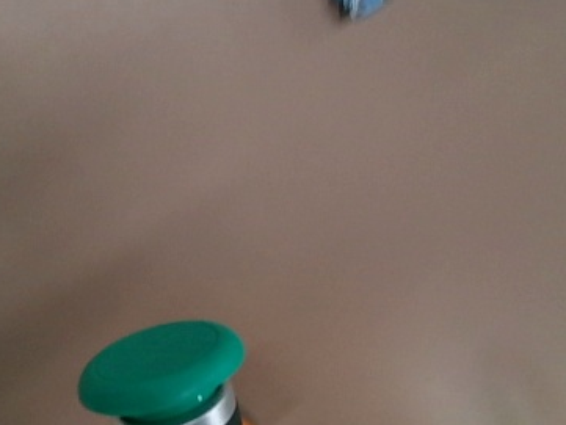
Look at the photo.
[INFO] estimated depth of the green-capped button @ (162, 367): 13.3 centimetres
[INFO] d_depth(point (557, 177), point (115, 188)): 11.7 centimetres
[INFO] point (554, 414) z-depth: 66.7 centimetres
[INFO] Distance (point (10, 422), the green-capped button @ (162, 367)): 42.3 centimetres
[INFO] camera-to-point (468, 134) distance: 52.1 centimetres
